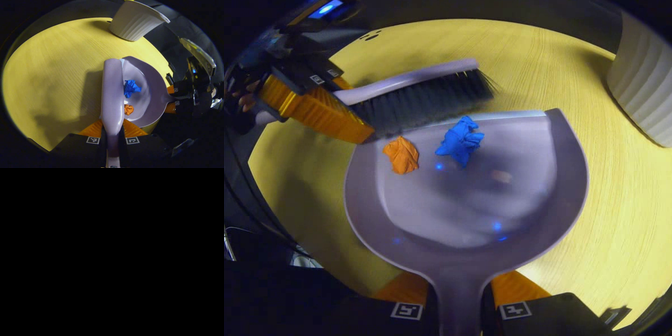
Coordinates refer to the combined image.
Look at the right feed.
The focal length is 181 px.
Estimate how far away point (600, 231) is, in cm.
12.8
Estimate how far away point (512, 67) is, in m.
0.208
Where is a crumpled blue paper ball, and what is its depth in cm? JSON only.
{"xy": [459, 140], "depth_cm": 15.6}
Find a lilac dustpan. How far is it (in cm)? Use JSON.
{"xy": [485, 198], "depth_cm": 14.5}
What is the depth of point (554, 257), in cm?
13.3
